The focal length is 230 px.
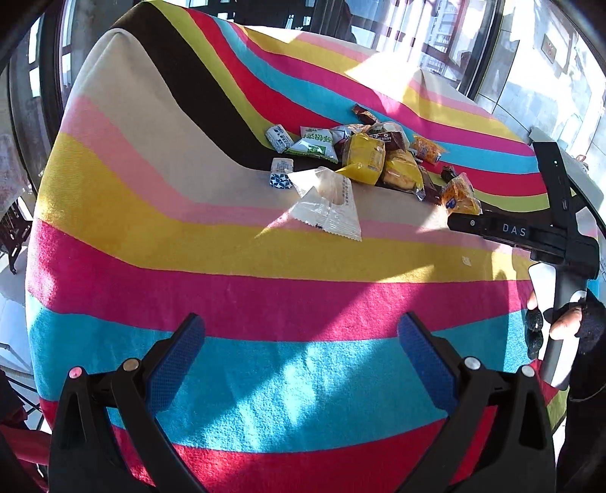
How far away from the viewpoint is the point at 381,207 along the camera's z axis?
0.755 ft

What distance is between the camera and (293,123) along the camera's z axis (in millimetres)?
290

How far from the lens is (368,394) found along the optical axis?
11.3cm

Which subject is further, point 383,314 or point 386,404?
point 383,314

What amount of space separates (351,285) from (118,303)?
160 millimetres

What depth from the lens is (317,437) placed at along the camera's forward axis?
0.307 ft

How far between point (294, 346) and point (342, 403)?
0.044m

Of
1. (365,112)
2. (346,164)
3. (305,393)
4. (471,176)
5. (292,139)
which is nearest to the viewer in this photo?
(305,393)

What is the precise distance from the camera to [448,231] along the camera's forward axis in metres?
0.232

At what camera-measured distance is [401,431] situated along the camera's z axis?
0.321 feet

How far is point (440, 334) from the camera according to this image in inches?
5.73

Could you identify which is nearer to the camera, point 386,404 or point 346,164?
point 386,404

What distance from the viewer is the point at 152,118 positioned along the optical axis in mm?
123

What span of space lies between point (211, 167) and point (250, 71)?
0.174 meters

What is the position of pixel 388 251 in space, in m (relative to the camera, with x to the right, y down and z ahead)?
(0.074, 0.001, 0.190)

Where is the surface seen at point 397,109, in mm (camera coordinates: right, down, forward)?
(187, -273, 367)

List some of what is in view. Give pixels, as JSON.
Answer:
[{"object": "clear cake pack", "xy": [327, 205]}]

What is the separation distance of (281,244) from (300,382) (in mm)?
98
